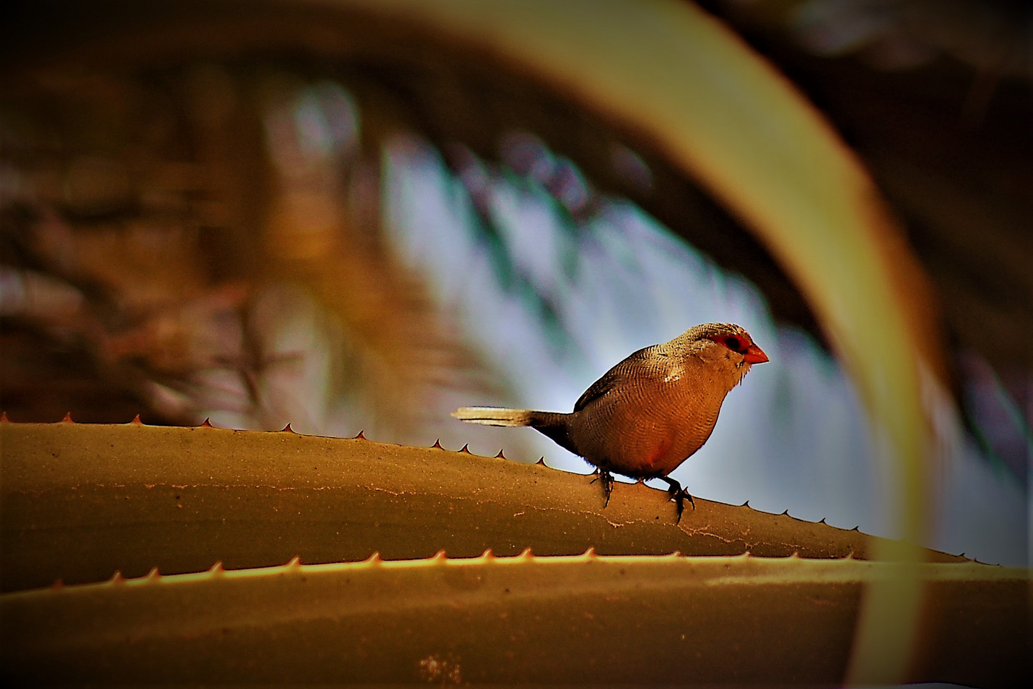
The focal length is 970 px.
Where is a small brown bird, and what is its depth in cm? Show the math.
Position in the image: (644, 407)
Endpoints: (461, 420), (766, 360)
Apparent span = √((766 − 461)² + (420 − 360)²) = 311 px
Actual span ≈ 9.7 cm
Depth = focal length × actual span ÷ apparent span = 970 × 9.7 ÷ 311 = 30.3 cm
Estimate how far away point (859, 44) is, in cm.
26.2
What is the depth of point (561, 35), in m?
0.248
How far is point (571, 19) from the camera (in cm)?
25.0
